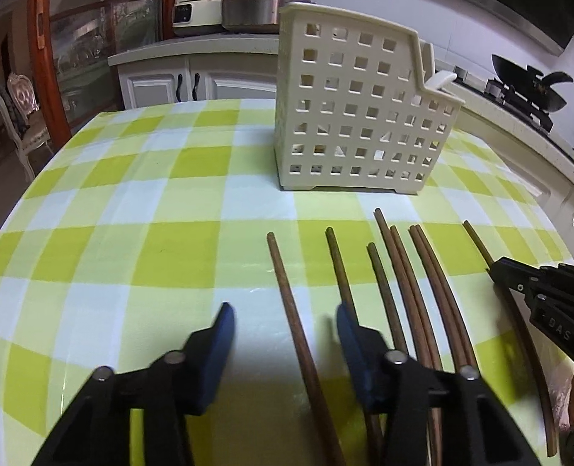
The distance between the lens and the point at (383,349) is 0.08 m.
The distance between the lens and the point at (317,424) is 0.10 m.
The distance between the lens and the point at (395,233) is 0.19 m.
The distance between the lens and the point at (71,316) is 0.12 m.
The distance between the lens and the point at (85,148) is 0.26 m.
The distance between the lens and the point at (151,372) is 0.07 m.
